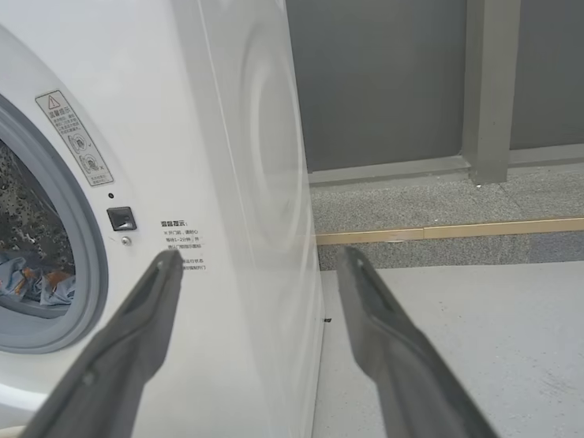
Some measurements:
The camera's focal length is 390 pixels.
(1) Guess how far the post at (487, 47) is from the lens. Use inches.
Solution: I'd estimate 38.9 inches.
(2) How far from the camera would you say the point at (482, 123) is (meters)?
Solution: It's roughly 1.072 meters from the lens.
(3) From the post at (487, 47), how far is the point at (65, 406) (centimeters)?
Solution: roughly 116.2 centimeters
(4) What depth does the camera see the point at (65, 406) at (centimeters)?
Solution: Somewhere near 6.2 centimeters.
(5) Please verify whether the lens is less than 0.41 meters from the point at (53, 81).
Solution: yes
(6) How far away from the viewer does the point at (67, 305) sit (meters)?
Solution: 0.500 meters, roughly.
